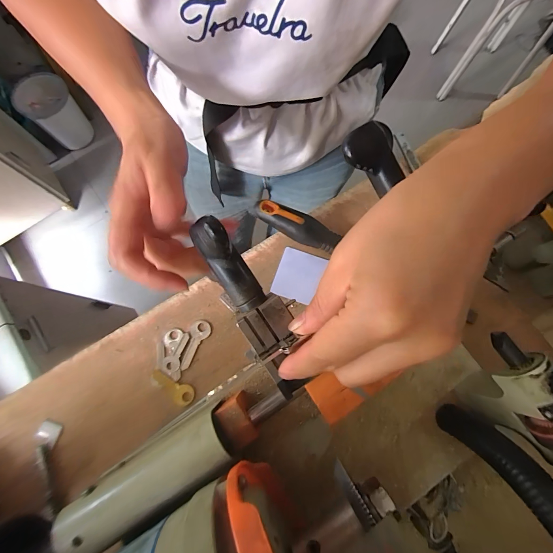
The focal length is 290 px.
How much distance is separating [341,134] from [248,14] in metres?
0.201

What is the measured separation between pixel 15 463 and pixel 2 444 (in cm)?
2.2

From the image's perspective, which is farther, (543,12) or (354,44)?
(543,12)

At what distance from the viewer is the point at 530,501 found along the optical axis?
6.43 inches

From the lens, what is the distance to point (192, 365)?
0.294m

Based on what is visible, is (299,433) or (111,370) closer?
(299,433)

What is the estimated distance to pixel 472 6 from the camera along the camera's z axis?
1.228 m

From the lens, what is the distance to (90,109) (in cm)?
133.3

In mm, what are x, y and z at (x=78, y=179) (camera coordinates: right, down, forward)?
(-892, -438, 1320)

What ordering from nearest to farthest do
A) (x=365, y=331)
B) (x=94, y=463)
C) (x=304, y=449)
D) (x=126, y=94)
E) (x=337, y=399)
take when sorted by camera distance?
(x=365, y=331) → (x=337, y=399) → (x=126, y=94) → (x=304, y=449) → (x=94, y=463)

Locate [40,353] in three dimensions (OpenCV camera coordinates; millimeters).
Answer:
(-417, 135, 517)

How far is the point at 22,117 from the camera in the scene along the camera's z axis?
3.941 feet

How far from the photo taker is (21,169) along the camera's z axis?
3.126 feet

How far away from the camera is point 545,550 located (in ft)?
0.811

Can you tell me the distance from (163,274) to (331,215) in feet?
0.705

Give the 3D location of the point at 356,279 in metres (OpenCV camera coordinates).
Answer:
(0.033, 0.001, 0.121)

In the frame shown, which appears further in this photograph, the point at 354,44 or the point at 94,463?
the point at 94,463

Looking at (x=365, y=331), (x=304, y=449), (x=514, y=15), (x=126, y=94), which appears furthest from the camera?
(x=514, y=15)

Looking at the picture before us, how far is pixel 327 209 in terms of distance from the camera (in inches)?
13.21

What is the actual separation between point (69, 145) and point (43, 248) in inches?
18.88

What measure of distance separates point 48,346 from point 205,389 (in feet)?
1.428

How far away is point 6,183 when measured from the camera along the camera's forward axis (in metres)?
1.039

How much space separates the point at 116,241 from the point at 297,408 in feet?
0.598
